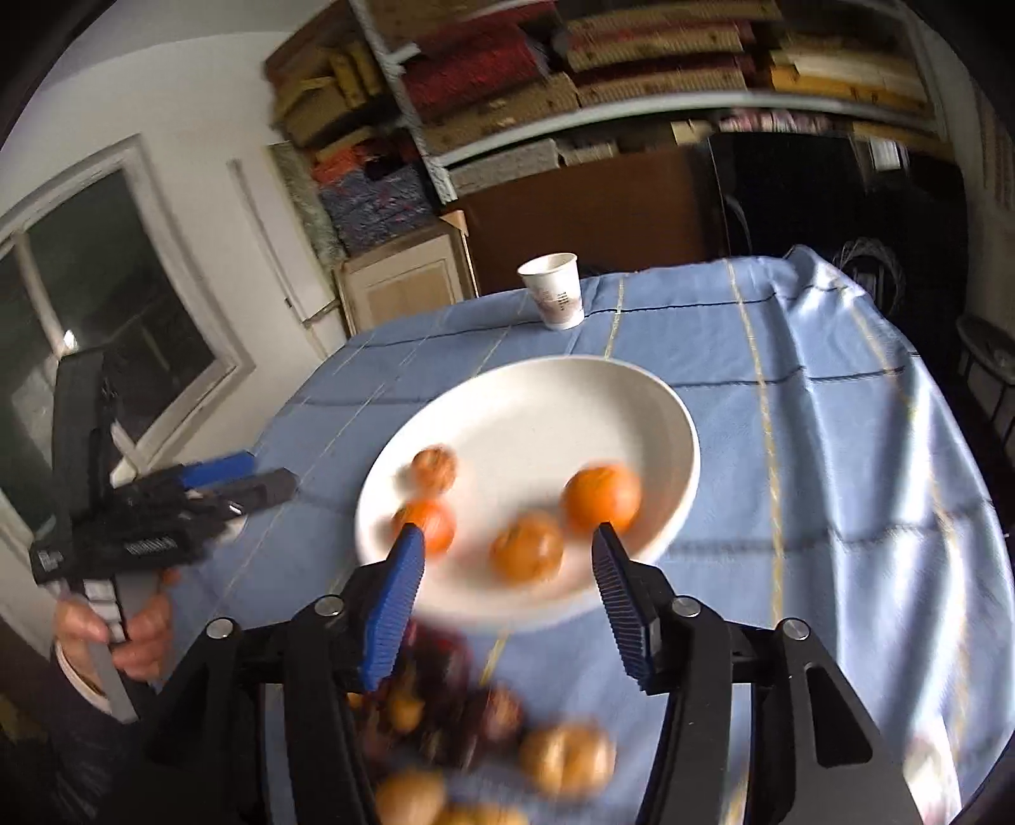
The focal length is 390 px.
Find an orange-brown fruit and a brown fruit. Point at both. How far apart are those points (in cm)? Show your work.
Orange-brown fruit: at (601, 494), depth: about 21.4 cm
Brown fruit: at (526, 551), depth: about 20.5 cm
Difference in the image plane: about 5.1 cm
Depth difference = 21.4 - 20.5 = 0.9 cm
Straight-line distance = sqrt(difference in the image plane^2 + depth difference^2) = sqrt(5.1^2 + 0.9^2) = 5.2 cm
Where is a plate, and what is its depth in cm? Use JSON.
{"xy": [523, 425], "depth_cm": 34.9}
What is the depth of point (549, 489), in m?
0.285
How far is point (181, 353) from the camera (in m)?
1.044
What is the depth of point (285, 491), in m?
0.172
